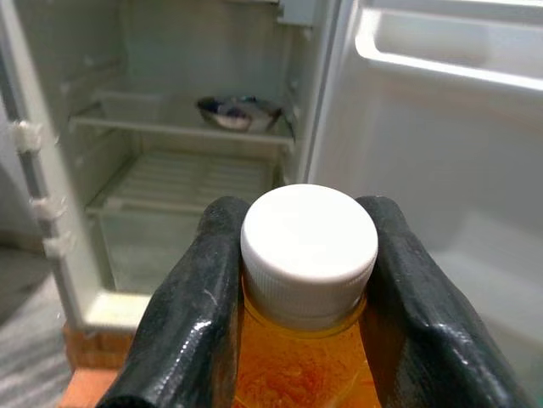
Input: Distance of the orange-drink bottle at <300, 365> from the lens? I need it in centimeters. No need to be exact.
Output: Close to 8 centimeters.
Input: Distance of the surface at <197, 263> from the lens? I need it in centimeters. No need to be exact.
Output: Close to 7 centimeters.
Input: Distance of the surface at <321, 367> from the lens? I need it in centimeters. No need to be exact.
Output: Close to 8 centimeters.
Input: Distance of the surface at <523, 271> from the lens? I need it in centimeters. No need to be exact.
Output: Close to 34 centimeters.
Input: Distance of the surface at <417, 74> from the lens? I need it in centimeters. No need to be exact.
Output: Close to 29 centimeters.
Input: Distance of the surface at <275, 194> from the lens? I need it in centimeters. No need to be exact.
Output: Close to 8 centimeters.
